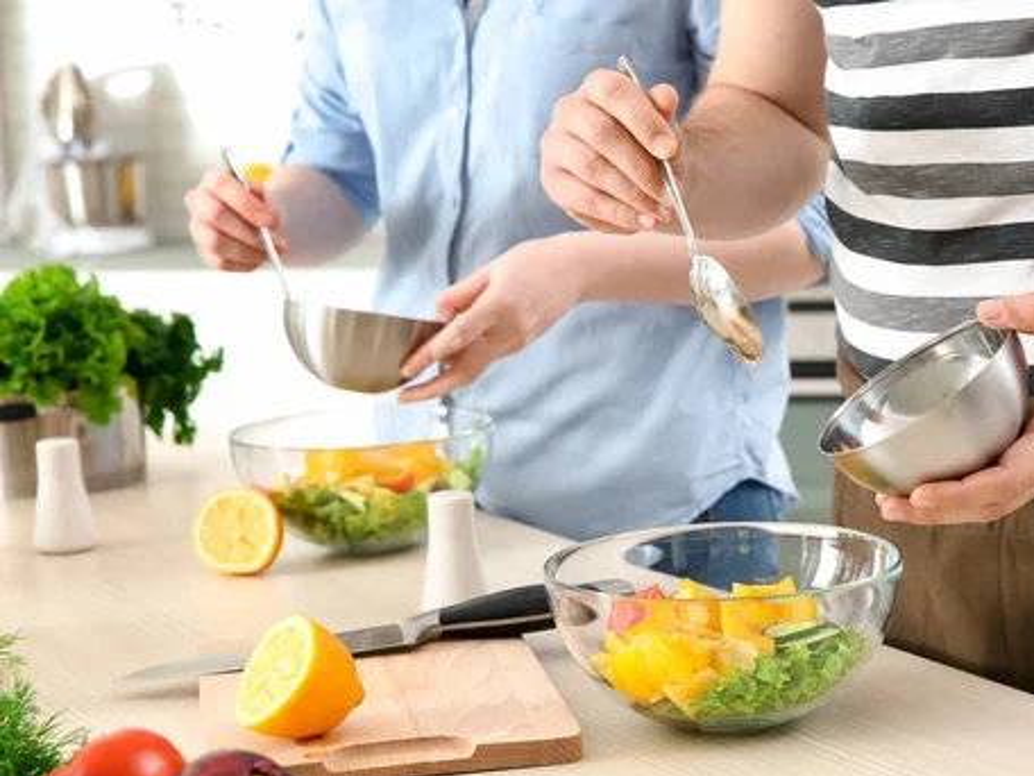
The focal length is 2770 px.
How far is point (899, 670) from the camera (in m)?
1.679
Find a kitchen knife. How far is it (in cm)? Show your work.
Location: (409, 631)
Endpoints: (119, 681), (631, 591)
Size in the image = sqrt((631 - 119)**2 + (681 - 591)**2) = 520 px
Actual size ~ 32.0 cm
Depth = focal length * actual size / size in the image = 2770 * 32.0 / 520 = 170.5 cm
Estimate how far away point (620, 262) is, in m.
2.199
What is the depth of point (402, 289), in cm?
243.2
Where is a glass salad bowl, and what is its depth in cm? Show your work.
Location: (726, 616)
Endpoints: (558, 625), (890, 611)
Size in the image = sqrt((890 - 558)**2 + (625 - 611)**2) = 332 px
Actual size ~ 18.4 cm
Depth = focal length * actual size / size in the image = 2770 * 18.4 / 332 = 153.5 cm
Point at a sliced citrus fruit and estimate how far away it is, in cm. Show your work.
Location: (298, 681)
Endpoints: (241, 724), (343, 647)
Size in the image = sqrt((343 - 241)**2 + (724 - 647)**2) = 128 px
Actual size ~ 7.0 cm
Depth = focal length * actual size / size in the image = 2770 * 7.0 / 128 = 151.5 cm
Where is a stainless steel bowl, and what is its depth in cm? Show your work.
Location: (933, 411)
Endpoints: (835, 466), (1023, 359)
Size in the image = sqrt((1023 - 835)**2 + (466 - 359)**2) = 216 px
Actual size ~ 11.8 cm
Depth = focal length * actual size / size in the image = 2770 * 11.8 / 216 = 151.3 cm
